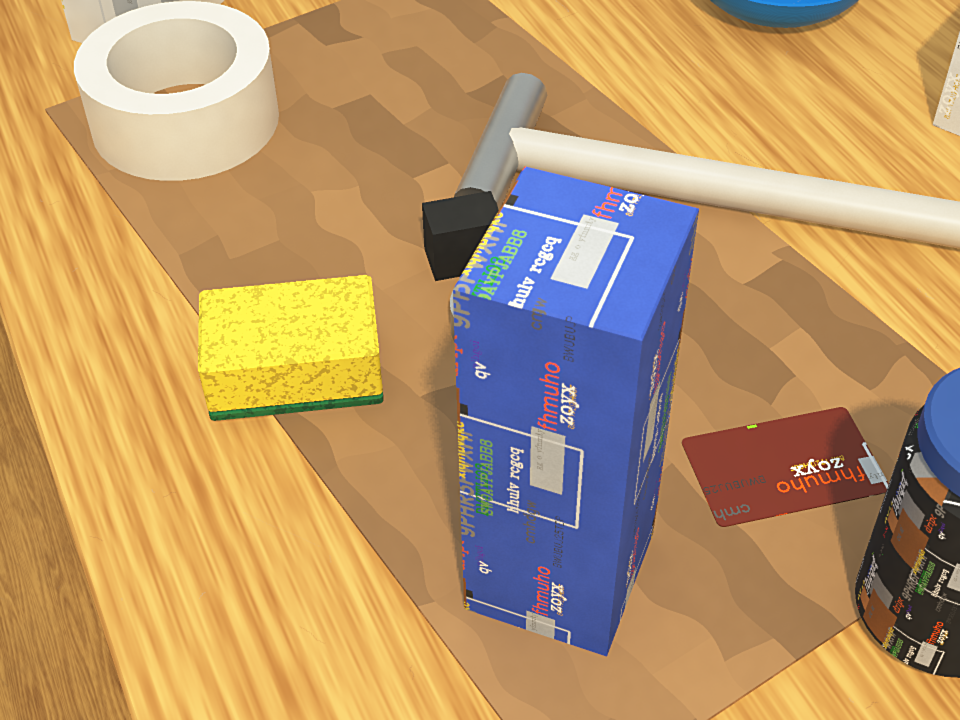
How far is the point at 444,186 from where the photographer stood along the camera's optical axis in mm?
790

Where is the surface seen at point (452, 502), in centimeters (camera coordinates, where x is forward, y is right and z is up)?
(63.6, -1.3, -6.7)

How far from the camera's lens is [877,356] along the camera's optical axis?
0.70m

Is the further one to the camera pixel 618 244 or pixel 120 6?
pixel 120 6

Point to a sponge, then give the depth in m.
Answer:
[289, 348], 0.651 m

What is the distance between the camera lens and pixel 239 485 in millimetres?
647

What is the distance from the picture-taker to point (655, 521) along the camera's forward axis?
62.7cm

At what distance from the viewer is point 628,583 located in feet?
1.91

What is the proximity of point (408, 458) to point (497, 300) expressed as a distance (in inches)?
8.68

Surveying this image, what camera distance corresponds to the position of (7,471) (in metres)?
1.61

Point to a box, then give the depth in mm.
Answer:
[566,400], 470 mm

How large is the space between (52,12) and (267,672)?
540 millimetres

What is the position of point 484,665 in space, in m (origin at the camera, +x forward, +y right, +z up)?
(0.578, 0.002, -0.130)

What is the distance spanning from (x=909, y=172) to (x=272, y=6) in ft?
1.42

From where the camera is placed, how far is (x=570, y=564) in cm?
54.0

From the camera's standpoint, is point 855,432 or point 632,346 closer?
point 632,346

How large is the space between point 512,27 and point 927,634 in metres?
0.51

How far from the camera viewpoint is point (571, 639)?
580 millimetres

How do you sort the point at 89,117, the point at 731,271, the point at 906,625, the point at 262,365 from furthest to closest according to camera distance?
the point at 89,117
the point at 731,271
the point at 262,365
the point at 906,625
